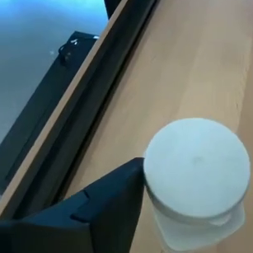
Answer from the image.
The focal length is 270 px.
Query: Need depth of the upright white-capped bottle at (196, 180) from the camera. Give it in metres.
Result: 0.087 metres.
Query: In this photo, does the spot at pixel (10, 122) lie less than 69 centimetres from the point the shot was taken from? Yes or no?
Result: No.
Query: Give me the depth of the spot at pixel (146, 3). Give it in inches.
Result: 9.9 inches.
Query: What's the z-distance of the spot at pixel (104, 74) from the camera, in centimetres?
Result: 20.8 centimetres.
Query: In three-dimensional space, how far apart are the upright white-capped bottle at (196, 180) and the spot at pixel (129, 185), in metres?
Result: 0.023 metres.
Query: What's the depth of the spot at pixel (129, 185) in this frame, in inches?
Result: 3.4 inches.
